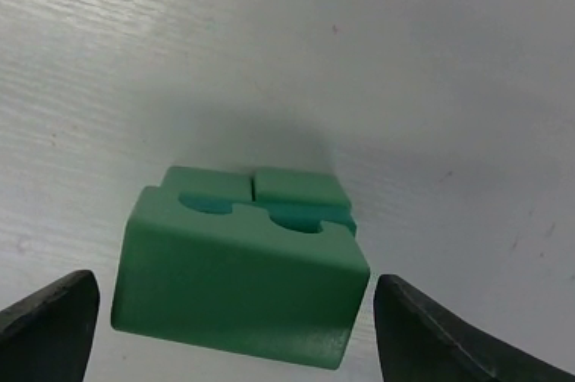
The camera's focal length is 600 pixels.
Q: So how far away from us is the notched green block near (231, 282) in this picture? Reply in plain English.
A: The notched green block near (231, 282) lies at roughly 14 centimeters from the camera.
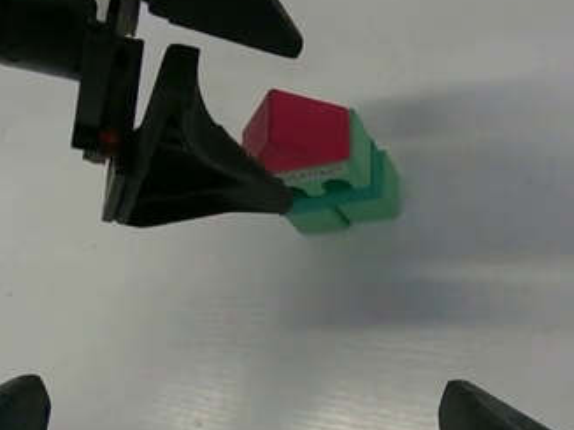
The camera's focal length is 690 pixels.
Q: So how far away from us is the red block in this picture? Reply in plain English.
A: The red block lies at roughly 33 centimeters from the camera.
